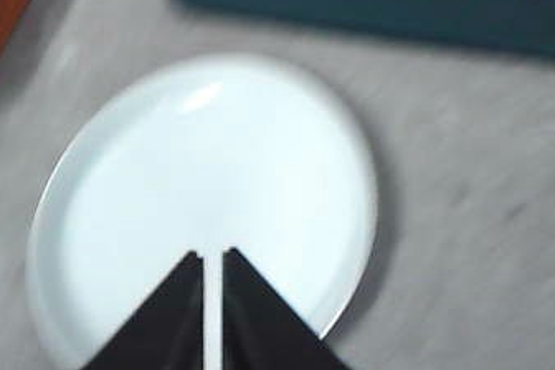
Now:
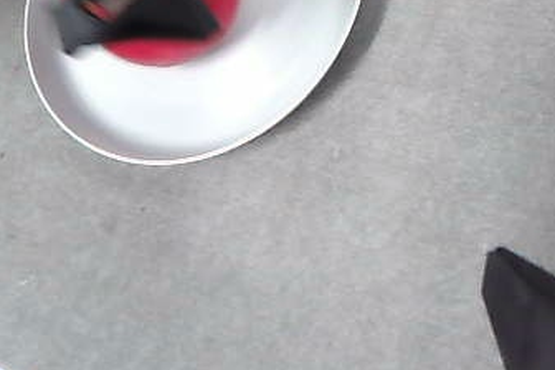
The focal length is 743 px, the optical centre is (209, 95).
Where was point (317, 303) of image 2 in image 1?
out of view
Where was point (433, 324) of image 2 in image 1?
out of view
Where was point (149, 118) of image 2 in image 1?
hidden
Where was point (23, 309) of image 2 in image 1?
out of view
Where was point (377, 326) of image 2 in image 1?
out of view
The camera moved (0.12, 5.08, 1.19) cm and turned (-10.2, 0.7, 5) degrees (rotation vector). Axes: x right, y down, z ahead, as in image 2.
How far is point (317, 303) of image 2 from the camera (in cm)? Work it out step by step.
Same point in image 1: out of view, so can't triangulate
Depth by eye ≈ 30.9 cm
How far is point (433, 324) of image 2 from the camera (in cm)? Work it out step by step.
Same point in image 1: out of view, so can't triangulate
Depth by eye ≈ 28.9 cm
